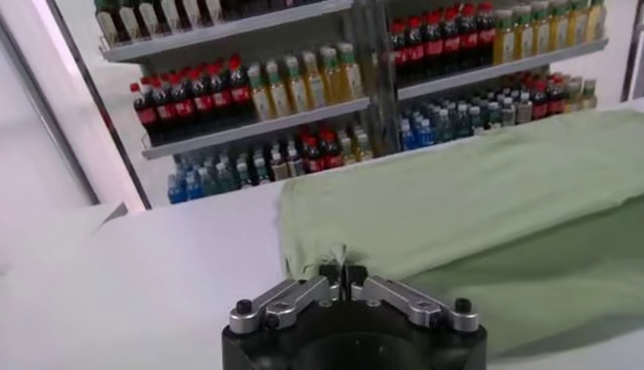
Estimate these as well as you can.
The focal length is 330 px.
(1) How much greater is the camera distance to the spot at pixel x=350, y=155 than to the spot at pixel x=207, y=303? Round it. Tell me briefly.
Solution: Looks like 107 centimetres.
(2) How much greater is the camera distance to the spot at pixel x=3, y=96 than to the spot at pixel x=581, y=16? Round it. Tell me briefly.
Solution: Looks like 42 centimetres.
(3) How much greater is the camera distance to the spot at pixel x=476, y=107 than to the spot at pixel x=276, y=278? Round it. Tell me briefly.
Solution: Looks like 106 centimetres.
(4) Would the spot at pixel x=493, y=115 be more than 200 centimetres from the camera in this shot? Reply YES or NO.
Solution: NO.
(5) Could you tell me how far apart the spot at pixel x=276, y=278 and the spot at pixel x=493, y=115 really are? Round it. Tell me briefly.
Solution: Roughly 135 centimetres.
